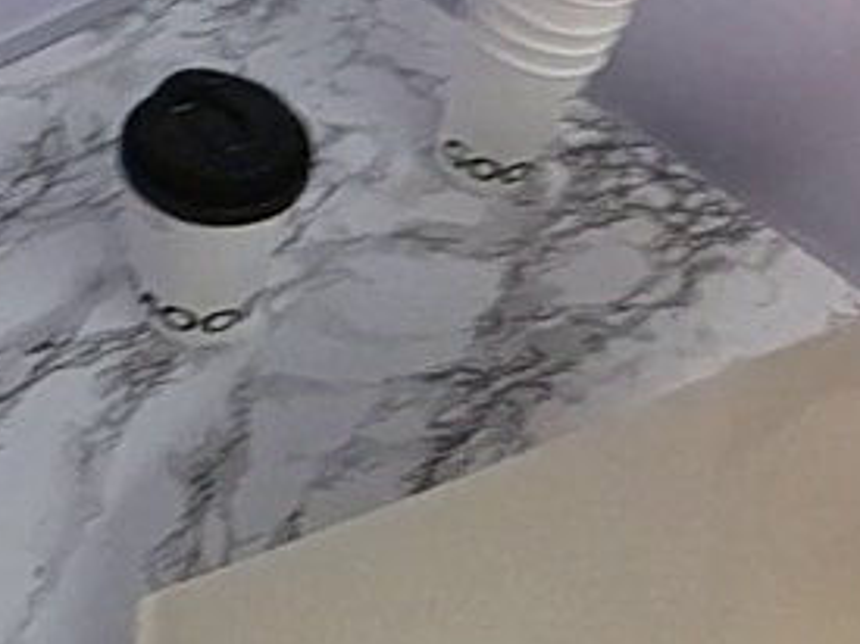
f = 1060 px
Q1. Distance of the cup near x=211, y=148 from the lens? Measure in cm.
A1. 44.1 centimetres from the camera.

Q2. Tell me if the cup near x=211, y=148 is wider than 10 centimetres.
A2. No

